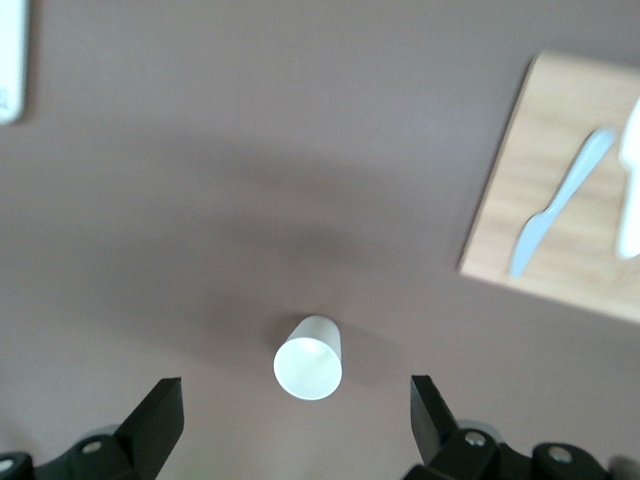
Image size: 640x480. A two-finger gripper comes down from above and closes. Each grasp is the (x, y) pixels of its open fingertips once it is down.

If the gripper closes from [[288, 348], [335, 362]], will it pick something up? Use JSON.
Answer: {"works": false, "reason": "too_narrow"}

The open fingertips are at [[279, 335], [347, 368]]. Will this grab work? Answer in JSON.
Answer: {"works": true}

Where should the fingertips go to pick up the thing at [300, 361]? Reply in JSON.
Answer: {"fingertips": [[276, 343], [348, 367]]}

